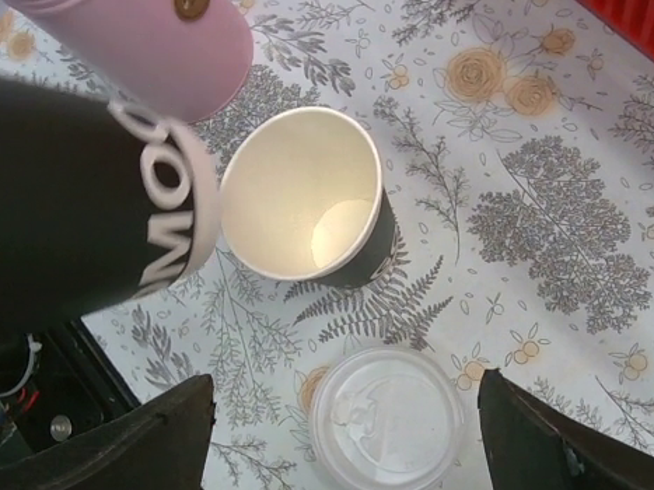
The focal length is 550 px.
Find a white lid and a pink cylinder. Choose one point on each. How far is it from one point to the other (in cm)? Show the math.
White lid: at (385, 423), depth ≈ 33.7 cm
Pink cylinder: at (133, 23), depth ≈ 32.0 cm
Gap in the image plane ≈ 28.1 cm
Depth gap = 33.7 - 32.0 = 1.7 cm
Total distance = √(gap in the image plane² + depth gap²) = √(28.1² + 1.7²) = 28.2 cm
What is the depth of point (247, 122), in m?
0.41
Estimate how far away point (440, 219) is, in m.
0.36
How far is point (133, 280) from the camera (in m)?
0.16
